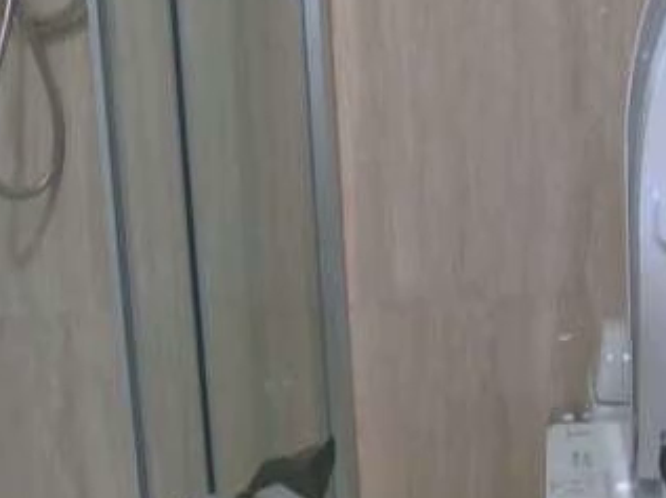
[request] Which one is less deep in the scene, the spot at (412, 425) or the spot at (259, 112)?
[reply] spot at (259, 112)
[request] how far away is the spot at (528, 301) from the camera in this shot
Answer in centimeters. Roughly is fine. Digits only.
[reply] 99
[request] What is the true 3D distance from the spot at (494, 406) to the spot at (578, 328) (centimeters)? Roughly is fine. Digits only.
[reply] 16
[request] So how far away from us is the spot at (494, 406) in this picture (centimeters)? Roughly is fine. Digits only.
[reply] 102
